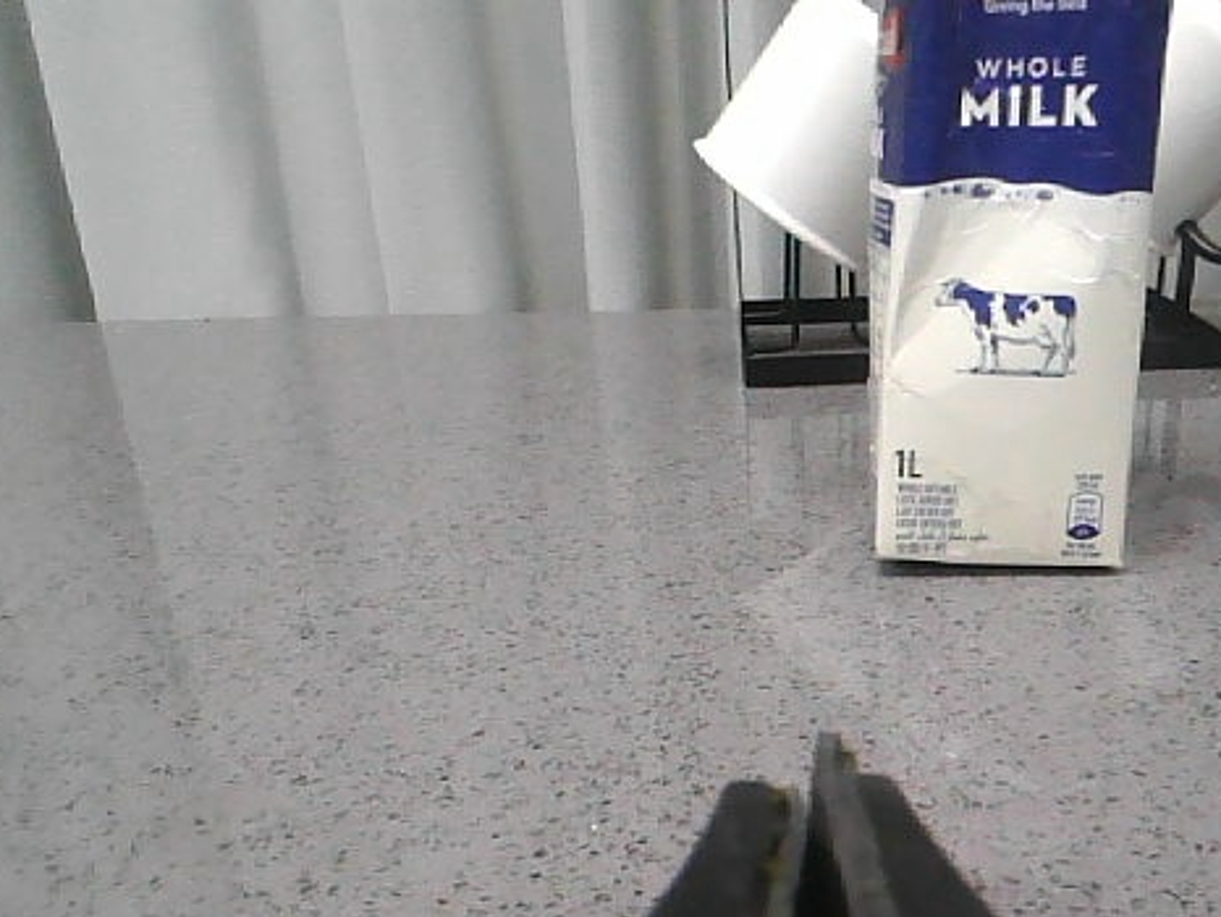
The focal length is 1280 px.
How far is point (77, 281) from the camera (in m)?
0.780
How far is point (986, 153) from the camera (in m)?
0.339
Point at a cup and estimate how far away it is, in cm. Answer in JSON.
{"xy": [789, 137], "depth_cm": 52.2}
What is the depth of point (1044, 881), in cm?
25.0
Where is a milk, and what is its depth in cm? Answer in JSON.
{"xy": [1017, 103], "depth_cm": 33.3}
